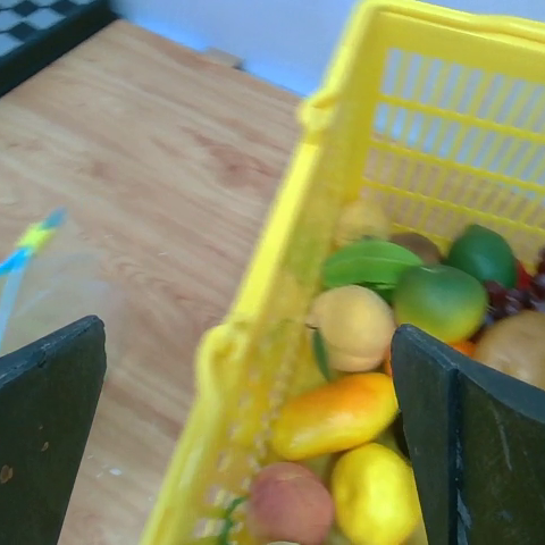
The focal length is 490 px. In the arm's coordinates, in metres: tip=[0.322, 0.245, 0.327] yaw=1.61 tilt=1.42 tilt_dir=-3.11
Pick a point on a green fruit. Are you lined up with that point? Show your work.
Green fruit: at (439, 298)
Going straight down, the gripper lands at: (246, 437)
Gap right in the picture ≈ 0.149 m
Gap up in the picture ≈ 0.117 m
Picture right, in the arm's axes = (cos(yaw), sin(yaw)) = (cos(1.61), sin(1.61)) = (-0.039, 0.999)
Picture up, in the arm's axes = (-sin(yaw), cos(yaw)) = (-0.999, -0.039)
Move = gap right × picture right + gap up × picture up = 0.149 × (-0.039, 0.999) + 0.117 × (-0.999, -0.039) = (-0.123, 0.144) m
Goal = tip + move = (0.322, 0.245) + (-0.123, 0.144) = (0.199, 0.389) m
Distance to move = √((-0.123)² + 0.144²) = 0.189 m
Lined up (within 0.02 m)? 0.189 ≥ 0.02, so no
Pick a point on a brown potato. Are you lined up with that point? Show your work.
Brown potato: at (530, 346)
Going straight down, the gripper lands at: (246, 437)
Gap right in the picture ≈ 0.207 m
Gap up in the picture ≈ 0.075 m
Picture right, in the arm's axes = (cos(yaw), sin(yaw)) = (cos(1.61), sin(1.61)) = (-0.039, 0.999)
Picture up, in the arm's axes = (-sin(yaw), cos(yaw)) = (-0.999, -0.039)
Move = gap right × picture right + gap up × picture up = 0.207 × (-0.039, 0.999) + 0.075 × (-0.999, -0.039) = (-0.083, 0.204) m
Goal = tip + move = (0.322, 0.245) + (-0.083, 0.204) = (0.239, 0.449) m
Distance to move = √((-0.083)² + 0.204²) = 0.220 m
Lined up (within 0.02 m)? 0.220 ≥ 0.02, so no
